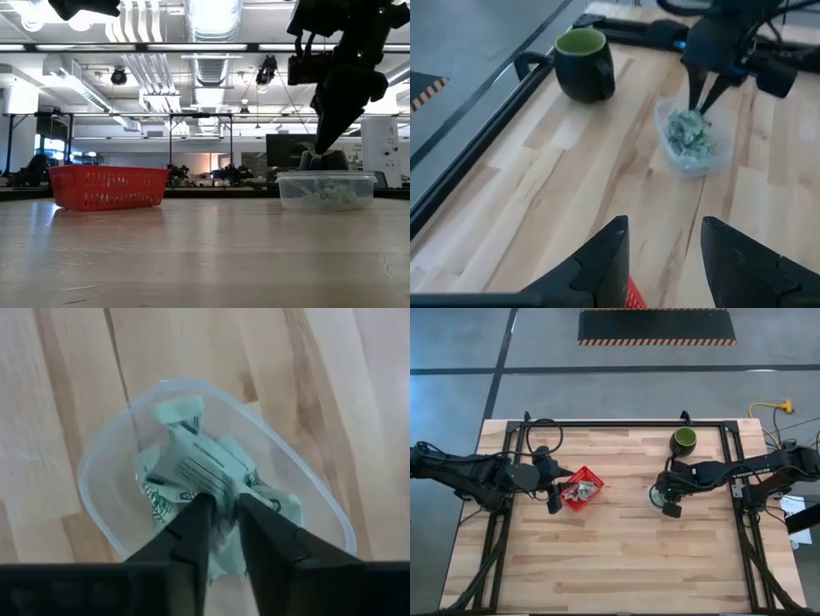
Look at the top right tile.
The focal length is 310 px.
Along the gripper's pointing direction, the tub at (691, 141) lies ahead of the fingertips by 0.384 meters.
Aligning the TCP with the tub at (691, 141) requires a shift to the right.
